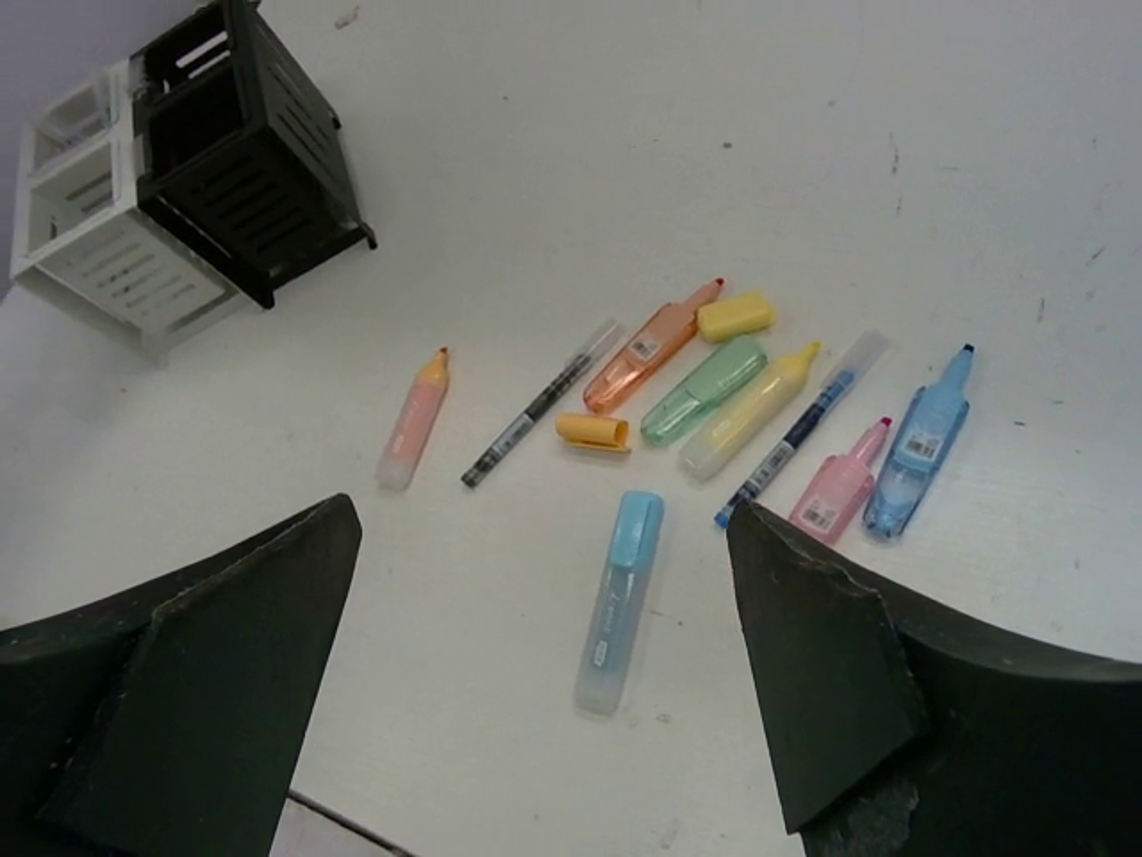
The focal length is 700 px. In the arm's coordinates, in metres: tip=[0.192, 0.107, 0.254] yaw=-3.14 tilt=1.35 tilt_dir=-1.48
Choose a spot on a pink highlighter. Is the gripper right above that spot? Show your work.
Pink highlighter: pixel (843, 482)
Going straight down, the gripper lands at: (716, 667)
Gap right in the image ≈ 0.074 m
Gap up in the image ≈ 0.087 m
Image right, in the arm's axes = (cos(yaw), sin(yaw)) = (cos(-3.14), sin(-3.14)) = (-1.000, -0.002)
Image up, in the arm's axes = (-sin(yaw), cos(yaw)) = (0.002, -1.000)
Move = gap right × image right + gap up × image up = 0.074 × (-1.000, -0.002) + 0.087 × (0.002, -1.000) = (-0.074, -0.087) m
Target = tip + move = (0.192, 0.107) + (-0.074, -0.087) = (0.118, 0.020) m
Length of the move = √((-0.074)² + (-0.087)²) = 0.114 m
Lined up (within 0.02 m)? 0.114 ≥ 0.02, so no
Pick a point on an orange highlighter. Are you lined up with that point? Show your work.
Orange highlighter: pixel (671, 325)
Going straight down, the gripper lands at: (716, 667)
Gap right in the image ≈ -0.009 m
Gap up in the image ≈ 0.200 m
Image right, in the arm's axes = (cos(yaw), sin(yaw)) = (cos(-3.14), sin(-3.14)) = (-1.000, -0.002)
Image up, in the arm's axes = (-sin(yaw), cos(yaw)) = (0.002, -1.000)
Move = gap right × image right + gap up × image up = -0.009 × (-1.000, -0.002) + 0.200 × (0.002, -1.000) = (0.009, -0.200) m
Target = tip + move = (0.192, 0.107) + (0.009, -0.200) = (0.201, -0.093) m
Length of the move = √(0.009² + (-0.200)²) = 0.200 m
Lined up (within 0.02 m)? 0.200 ≥ 0.02, so no
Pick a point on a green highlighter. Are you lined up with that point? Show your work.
Green highlighter: pixel (723, 374)
Going straight down, the gripper lands at: (716, 667)
Gap right in the image ≈ 0.019 m
Gap up in the image ≈ 0.161 m
Image right, in the arm's axes = (cos(yaw), sin(yaw)) = (cos(-3.14), sin(-3.14)) = (-1.000, -0.002)
Image up, in the arm's axes = (-sin(yaw), cos(yaw)) = (0.002, -1.000)
Move = gap right × image right + gap up × image up = 0.019 × (-1.000, -0.002) + 0.161 × (0.002, -1.000) = (-0.019, -0.161) m
Target = tip + move = (0.192, 0.107) + (-0.019, -0.161) = (0.173, -0.054) m
Length of the move = √((-0.019)² + (-0.161)²) = 0.162 m
Lined up (within 0.02 m)? 0.162 ≥ 0.02, so no
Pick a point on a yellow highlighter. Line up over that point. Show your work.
Yellow highlighter: pixel (775, 388)
Going straight down, the gripper lands at: (716, 667)
Gap right in the image ≈ 0.046 m
Gap up in the image ≈ 0.147 m
Image right, in the arm's axes = (cos(yaw), sin(yaw)) = (cos(-3.14), sin(-3.14)) = (-1.000, -0.002)
Image up, in the arm's axes = (-sin(yaw), cos(yaw)) = (0.002, -1.000)
Move = gap right × image right + gap up × image up = 0.046 × (-1.000, -0.002) + 0.147 × (0.002, -1.000) = (-0.046, -0.147) m
Target = tip + move = (0.192, 0.107) + (-0.046, -0.147) = (0.146, -0.040) m
Length of the move = √((-0.046)² + (-0.147)²) = 0.154 m
Already lined up (within 0.02 m)? 0.154 ≥ 0.02, so no
